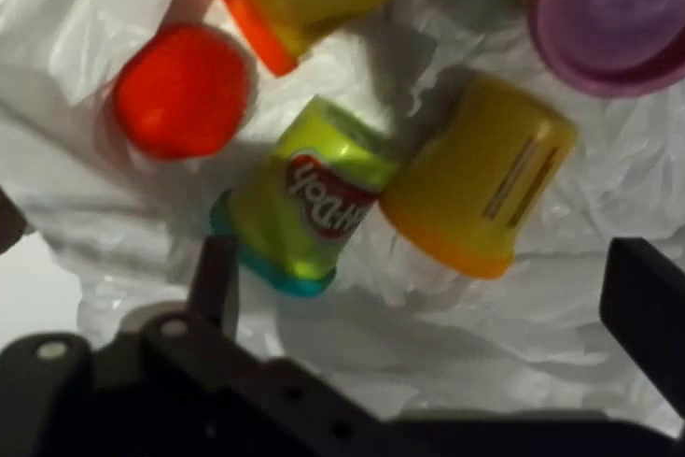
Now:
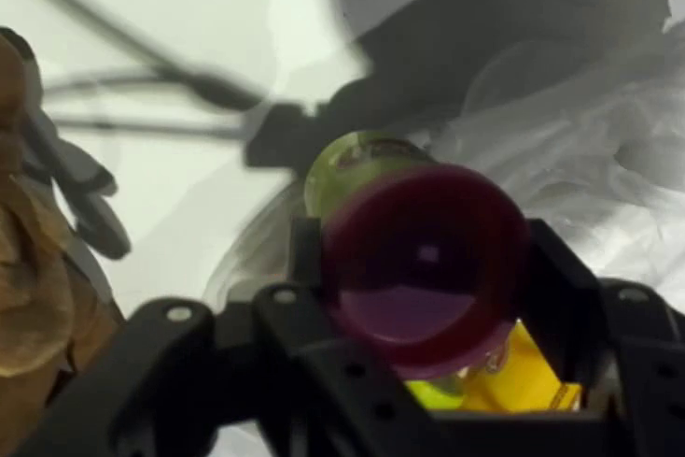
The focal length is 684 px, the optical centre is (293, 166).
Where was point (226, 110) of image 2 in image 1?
out of view
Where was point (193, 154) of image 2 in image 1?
out of view
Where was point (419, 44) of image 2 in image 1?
out of view
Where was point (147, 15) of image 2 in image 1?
out of view
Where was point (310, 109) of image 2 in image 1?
out of view
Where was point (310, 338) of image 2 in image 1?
on the gripper
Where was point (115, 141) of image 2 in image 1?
out of view
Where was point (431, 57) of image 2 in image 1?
out of view
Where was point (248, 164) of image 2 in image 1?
out of view
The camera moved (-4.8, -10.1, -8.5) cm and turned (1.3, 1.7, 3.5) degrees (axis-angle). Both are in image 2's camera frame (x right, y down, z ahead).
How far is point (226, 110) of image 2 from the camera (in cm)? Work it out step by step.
Match in image 1: out of view, so can't triangulate
Estimated depth: about 28.1 cm
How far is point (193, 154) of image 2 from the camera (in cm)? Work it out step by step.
Match in image 1: out of view, so can't triangulate
Estimated depth: about 29.1 cm
